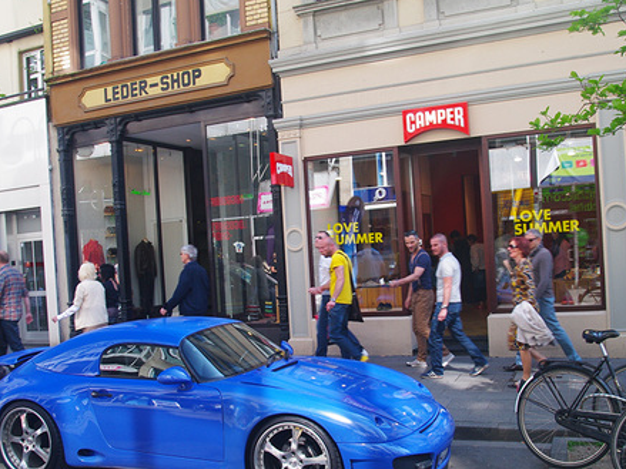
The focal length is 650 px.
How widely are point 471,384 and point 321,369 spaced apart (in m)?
3.26

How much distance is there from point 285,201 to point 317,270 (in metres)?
1.28

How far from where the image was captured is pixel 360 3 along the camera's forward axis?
418 inches

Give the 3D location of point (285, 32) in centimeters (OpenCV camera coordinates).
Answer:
(-46, -342, 1119)

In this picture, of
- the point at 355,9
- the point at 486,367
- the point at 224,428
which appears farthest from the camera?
the point at 355,9

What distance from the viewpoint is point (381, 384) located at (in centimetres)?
522

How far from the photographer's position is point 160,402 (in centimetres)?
496

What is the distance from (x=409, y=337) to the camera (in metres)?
10.1

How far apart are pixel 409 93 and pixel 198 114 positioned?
4199 millimetres

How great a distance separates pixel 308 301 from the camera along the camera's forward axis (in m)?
10.8

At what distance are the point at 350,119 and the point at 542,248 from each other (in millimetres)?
3925

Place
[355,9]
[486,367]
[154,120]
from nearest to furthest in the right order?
[486,367] → [355,9] → [154,120]

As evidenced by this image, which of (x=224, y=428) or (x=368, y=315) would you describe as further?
(x=368, y=315)

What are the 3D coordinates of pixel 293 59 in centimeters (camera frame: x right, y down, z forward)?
(-33, -290, 1092)

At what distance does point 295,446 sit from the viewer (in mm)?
4528

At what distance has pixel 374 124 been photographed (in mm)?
10442

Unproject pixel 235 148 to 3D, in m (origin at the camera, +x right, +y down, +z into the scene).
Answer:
(-1.42, -1.57, 12.07)

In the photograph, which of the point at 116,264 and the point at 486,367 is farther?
the point at 116,264

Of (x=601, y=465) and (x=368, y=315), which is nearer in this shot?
(x=601, y=465)

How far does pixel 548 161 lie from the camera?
9445mm

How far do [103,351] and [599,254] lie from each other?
270 inches

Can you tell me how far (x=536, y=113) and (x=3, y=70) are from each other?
12.4 m

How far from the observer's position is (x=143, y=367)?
5.23m
